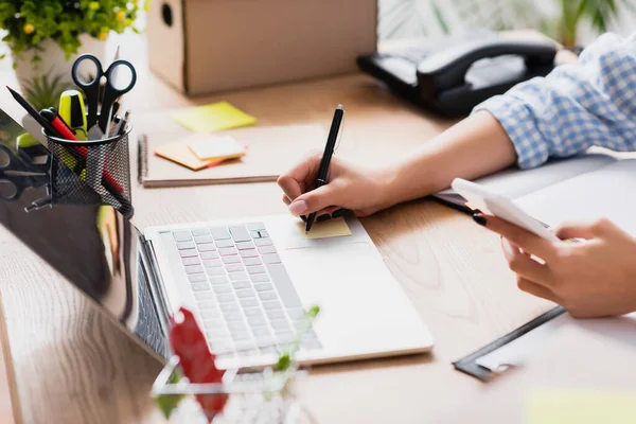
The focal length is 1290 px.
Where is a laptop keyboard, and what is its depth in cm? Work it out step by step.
Pixel: (242, 289)
Edges: (198, 228), (282, 348)
Size in pixels = √((282 − 198)² + (348 − 228)²) = 146 px
Actual size ≈ 14.5 cm
Depth = focal length × actual size / size in pixels = 1290 × 14.5 / 146 = 128.1 cm
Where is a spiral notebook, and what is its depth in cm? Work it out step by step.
Pixel: (244, 169)
Edges: (138, 169), (322, 145)
Size in pixels = √((322 − 138)² + (169 − 145)²) = 186 px
Actual size ≈ 23.1 cm
Depth = focal length × actual size / size in pixels = 1290 × 23.1 / 186 = 160.2 cm
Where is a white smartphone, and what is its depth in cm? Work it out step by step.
Pixel: (500, 208)
Edges: (453, 181), (559, 240)
Size in pixels = √((559 − 453)² + (240 − 181)²) = 121 px
Actual size ≈ 11.4 cm
Depth = focal length × actual size / size in pixels = 1290 × 11.4 / 121 = 121.5 cm
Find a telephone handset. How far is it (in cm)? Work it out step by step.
Pixel: (459, 70)
Edges: (364, 70), (552, 62)
Size in pixels = √((552 − 364)² + (70 − 62)²) = 188 px
Actual size ≈ 26.0 cm
Depth = focal length × actual size / size in pixels = 1290 × 26.0 / 188 = 178.4 cm
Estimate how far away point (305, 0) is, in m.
1.881
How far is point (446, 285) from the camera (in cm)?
132.4
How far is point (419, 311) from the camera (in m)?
1.275
